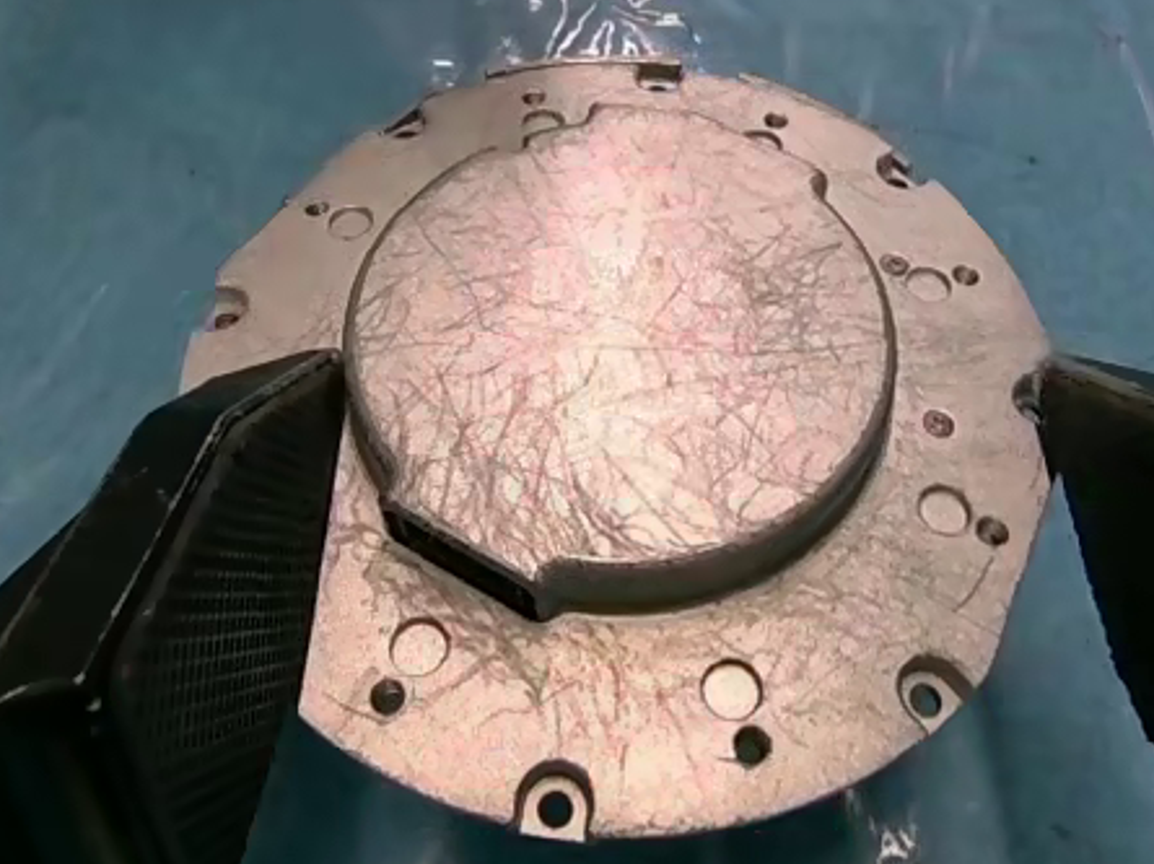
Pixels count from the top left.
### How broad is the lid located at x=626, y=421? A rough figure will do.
Around 8 centimeters

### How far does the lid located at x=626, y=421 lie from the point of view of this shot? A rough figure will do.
Around 10 centimeters

